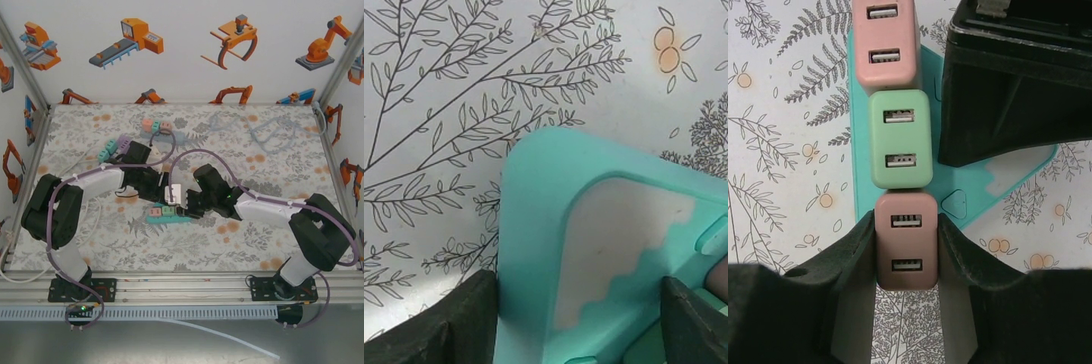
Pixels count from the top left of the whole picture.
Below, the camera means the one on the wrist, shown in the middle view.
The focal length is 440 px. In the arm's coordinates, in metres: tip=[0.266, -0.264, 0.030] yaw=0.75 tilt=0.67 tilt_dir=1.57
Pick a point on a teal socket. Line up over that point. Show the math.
Teal socket: at (541, 216)
Where the gripper would land: (577, 283)
Offset right in the image ~ -0.020 m
Offset up in the image ~ 0.035 m
Image right, in the arm's axes = (cos(yaw), sin(yaw)) = (cos(0.75), sin(0.75)) = (0.732, 0.682)
Image up, in the arm's axes = (-sin(yaw), cos(yaw)) = (-0.682, 0.732)
Move = offset right * image right + offset up * image up = -0.020 * (0.732, 0.682) + 0.035 * (-0.682, 0.732) = (-0.039, 0.012) m
New position = tip + move = (0.266, -0.264) + (-0.039, 0.012) = (0.227, -0.252) m
Distance to move = sqrt((-0.039)**2 + 0.012**2) = 0.041 m
Lined up already (within 0.02 m)? 0.041 >= 0.02, so no
